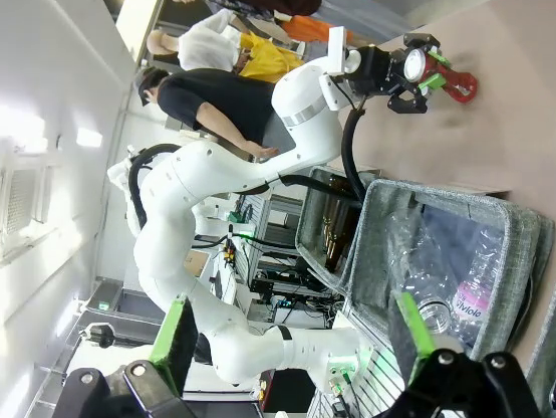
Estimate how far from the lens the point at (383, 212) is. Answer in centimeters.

Estimated at 58.4 cm.

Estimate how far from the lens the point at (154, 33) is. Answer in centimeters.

Estimated at 220.5 cm.

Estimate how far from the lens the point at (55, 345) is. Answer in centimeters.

Estimated at 358.9 cm.

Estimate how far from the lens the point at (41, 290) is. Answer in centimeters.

Estimated at 314.1 cm.

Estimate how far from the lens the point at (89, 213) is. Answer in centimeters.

Estimated at 468.9 cm.

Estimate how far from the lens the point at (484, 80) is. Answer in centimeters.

Estimated at 47.8 cm.

